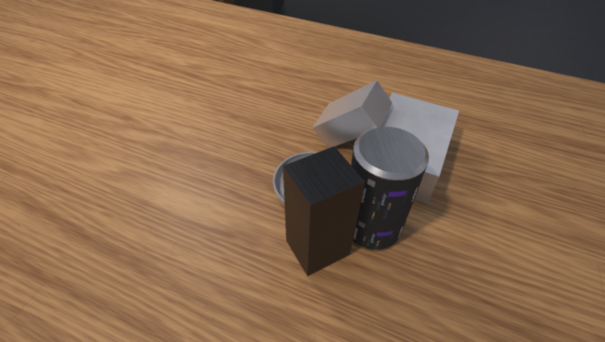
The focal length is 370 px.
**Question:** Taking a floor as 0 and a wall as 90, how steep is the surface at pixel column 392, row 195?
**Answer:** roughly 90 degrees

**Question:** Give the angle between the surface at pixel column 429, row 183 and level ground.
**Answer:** roughly 90 degrees

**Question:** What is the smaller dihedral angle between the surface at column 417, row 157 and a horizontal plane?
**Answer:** roughly 0 degrees

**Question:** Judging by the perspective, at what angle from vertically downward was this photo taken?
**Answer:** roughly 42 degrees

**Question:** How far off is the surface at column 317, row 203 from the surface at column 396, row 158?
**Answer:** roughly 8 cm

